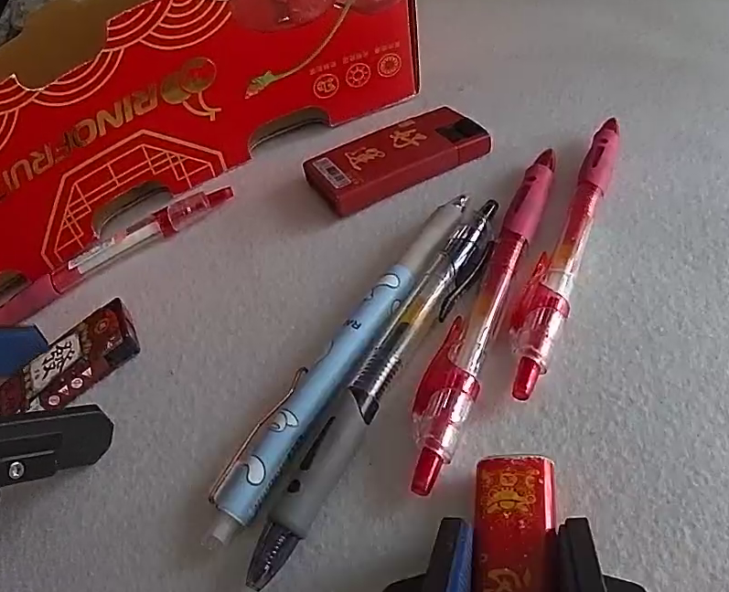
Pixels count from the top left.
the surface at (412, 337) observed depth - 6.2 in
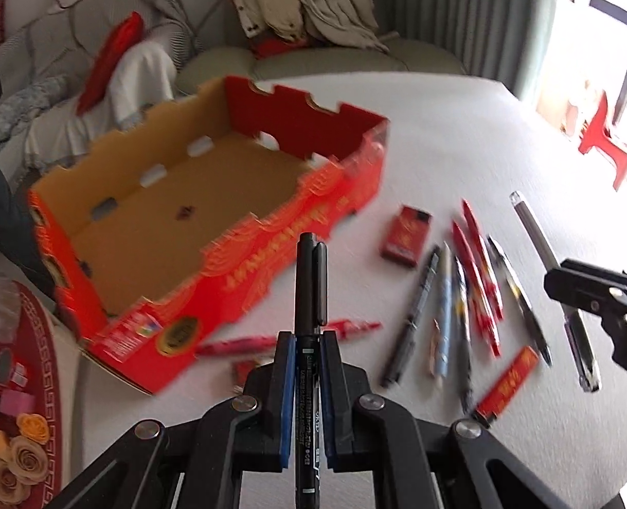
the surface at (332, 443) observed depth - 2.7 in
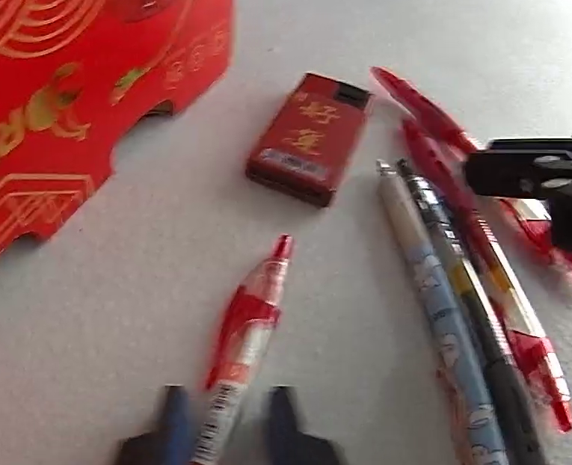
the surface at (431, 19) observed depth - 10.7 in
